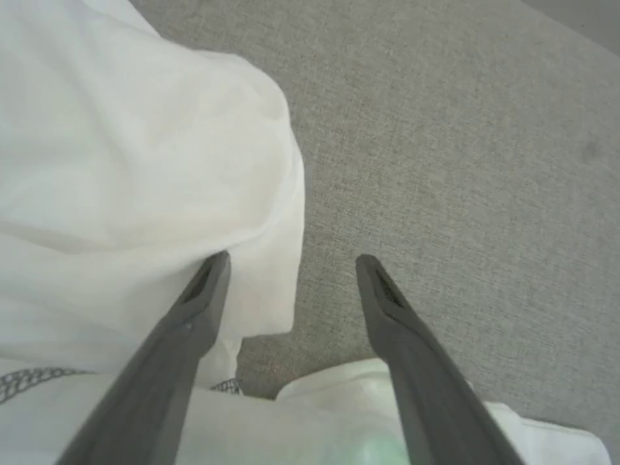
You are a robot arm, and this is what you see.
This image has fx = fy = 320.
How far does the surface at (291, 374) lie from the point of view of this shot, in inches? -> 5.1 inches
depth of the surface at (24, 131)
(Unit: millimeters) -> 97 millimeters
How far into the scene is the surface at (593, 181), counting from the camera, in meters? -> 0.166 meters
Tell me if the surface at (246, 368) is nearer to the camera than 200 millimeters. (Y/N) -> Y
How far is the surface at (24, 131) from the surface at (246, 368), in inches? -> 4.6 inches
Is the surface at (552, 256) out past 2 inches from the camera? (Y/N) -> Y
